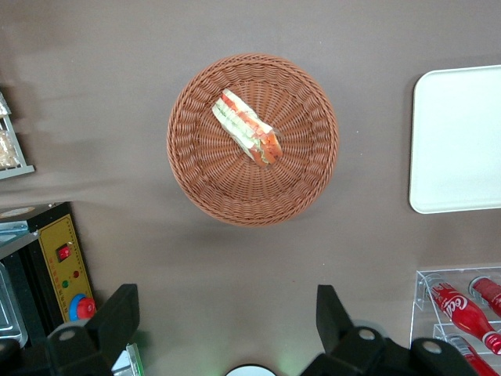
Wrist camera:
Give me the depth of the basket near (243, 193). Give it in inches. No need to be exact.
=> 23
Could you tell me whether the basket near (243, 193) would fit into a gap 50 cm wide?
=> yes
